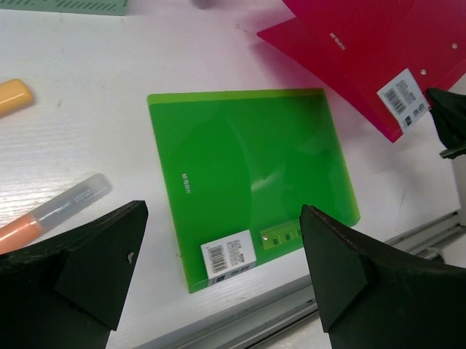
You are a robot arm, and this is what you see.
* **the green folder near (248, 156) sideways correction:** 2.6cm to the right
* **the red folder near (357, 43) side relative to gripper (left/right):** right
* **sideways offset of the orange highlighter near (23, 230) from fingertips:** 18.5cm to the left
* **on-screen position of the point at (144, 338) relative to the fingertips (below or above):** below
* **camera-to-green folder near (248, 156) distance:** 40.3cm
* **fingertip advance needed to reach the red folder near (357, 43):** 25.8cm
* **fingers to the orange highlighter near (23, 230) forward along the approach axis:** 4.2cm
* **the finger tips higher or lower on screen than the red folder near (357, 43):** lower
